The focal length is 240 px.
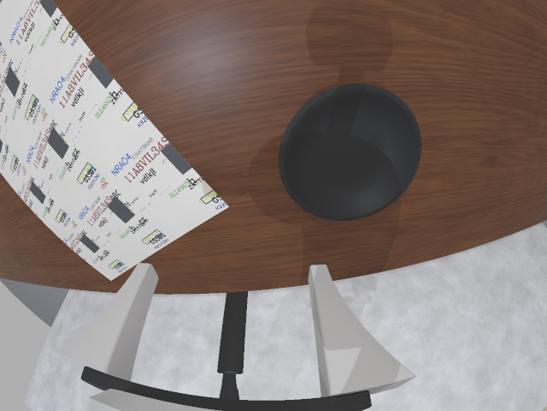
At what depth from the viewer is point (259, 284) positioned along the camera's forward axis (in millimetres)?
237

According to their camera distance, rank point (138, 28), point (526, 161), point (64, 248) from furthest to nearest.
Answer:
point (64, 248) > point (526, 161) > point (138, 28)

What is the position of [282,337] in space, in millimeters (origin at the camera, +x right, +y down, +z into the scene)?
(20, 294, 476)

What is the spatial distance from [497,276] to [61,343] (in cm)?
134.4

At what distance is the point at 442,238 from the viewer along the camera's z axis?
0.20m

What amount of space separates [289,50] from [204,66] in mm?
49

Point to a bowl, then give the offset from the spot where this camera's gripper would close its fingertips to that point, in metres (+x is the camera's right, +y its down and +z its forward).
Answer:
(349,152), offset (0.070, -0.064, 0.046)

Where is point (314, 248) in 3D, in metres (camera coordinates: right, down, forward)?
(0.036, 0.038, 0.205)

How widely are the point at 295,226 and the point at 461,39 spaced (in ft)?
0.62

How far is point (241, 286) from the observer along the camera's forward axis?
9.42 inches

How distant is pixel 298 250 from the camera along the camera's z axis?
0.676 feet

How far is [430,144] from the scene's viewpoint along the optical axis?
0.474 ft

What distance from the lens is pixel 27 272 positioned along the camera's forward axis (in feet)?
0.87

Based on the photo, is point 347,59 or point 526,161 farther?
point 526,161

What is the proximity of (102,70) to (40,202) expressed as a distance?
0.577 feet

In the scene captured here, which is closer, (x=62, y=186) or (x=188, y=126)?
(x=188, y=126)

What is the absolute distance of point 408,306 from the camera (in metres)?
0.47

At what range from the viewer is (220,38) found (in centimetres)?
10.8
